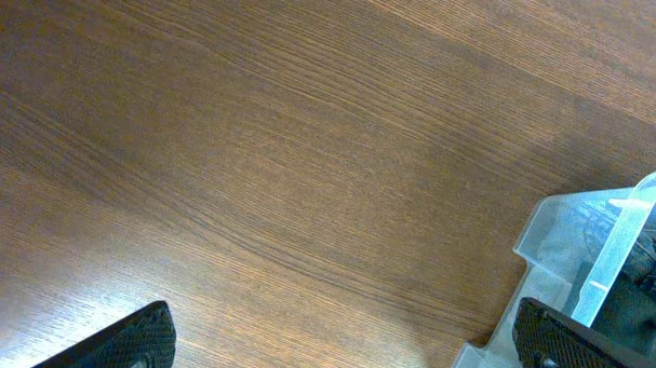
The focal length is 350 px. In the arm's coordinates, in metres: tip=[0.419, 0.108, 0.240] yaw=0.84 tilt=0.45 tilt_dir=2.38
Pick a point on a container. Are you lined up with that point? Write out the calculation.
Container: pixel (585, 227)
Spot straight below the gripper: (341, 227)
Gap right in the picture ~ 0.191 m
Gap up in the picture ~ 0.010 m
Picture right, in the arm's axes = (cos(yaw), sin(yaw)) = (cos(0.84), sin(0.84)) = (0.667, 0.745)
Picture up, in the arm's axes = (-sin(yaw), cos(yaw)) = (-0.745, 0.667)
Move = gap right * picture right + gap up * picture up = 0.191 * (0.667, 0.745) + 0.010 * (-0.745, 0.667) = (0.120, 0.149) m
Target = tip + move = (0.419, 0.108) + (0.120, 0.149) = (0.539, 0.257) m
Distance to move = sqrt(0.120**2 + 0.149**2) = 0.191 m
Lined up (within 0.02 m)? 0.191 >= 0.02, so no
